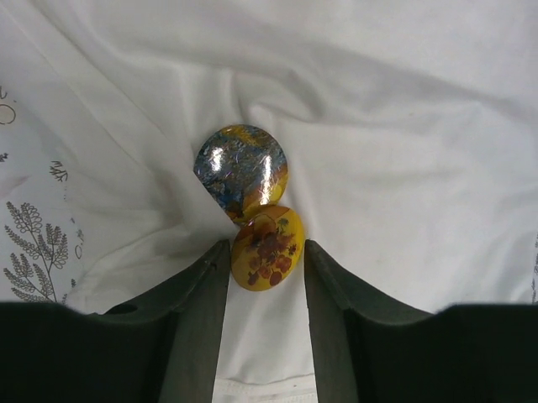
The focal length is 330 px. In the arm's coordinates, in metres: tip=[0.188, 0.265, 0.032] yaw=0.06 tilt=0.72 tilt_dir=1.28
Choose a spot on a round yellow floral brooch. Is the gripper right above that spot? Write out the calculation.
Round yellow floral brooch: at (267, 249)
Where the gripper would land: (265, 246)
Error right in the image: about 0.001 m
Error up in the image: about -0.002 m
Image right, in the arm's axes = (cos(yaw), sin(yaw)) = (cos(0.06), sin(0.06)) = (0.998, 0.060)
Image up, in the arm's axes = (-sin(yaw), cos(yaw)) = (-0.060, 0.998)
Move = error right * image right + error up * image up = 0.001 * (0.998, 0.060) + (-0.002) * (-0.060, 0.998) = (0.001, -0.002) m
Target = tip + move = (0.188, 0.265) + (0.001, -0.002) = (0.189, 0.263) m
Distance to move = sqrt(0.001^2 + (-0.002)^2) = 0.002 m
Lined up (within 0.02 m)? 0.002 < 0.02, so yes
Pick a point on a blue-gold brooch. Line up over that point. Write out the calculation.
Blue-gold brooch: at (241, 168)
Where the gripper would land: (265, 246)
Error right in the image: about -0.010 m
Error up in the image: about 0.036 m
Image right, in the arm's axes = (cos(yaw), sin(yaw)) = (cos(0.06), sin(0.06)) = (0.998, 0.060)
Image up, in the arm's axes = (-sin(yaw), cos(yaw)) = (-0.060, 0.998)
Move = error right * image right + error up * image up = -0.010 * (0.998, 0.060) + 0.036 * (-0.060, 0.998) = (-0.012, 0.035) m
Target = tip + move = (0.188, 0.265) + (-0.012, 0.035) = (0.176, 0.300) m
Distance to move = sqrt((-0.012)^2 + 0.035^2) = 0.037 m
Lined up to begin with (within 0.02 m)? 0.037 >= 0.02, so no
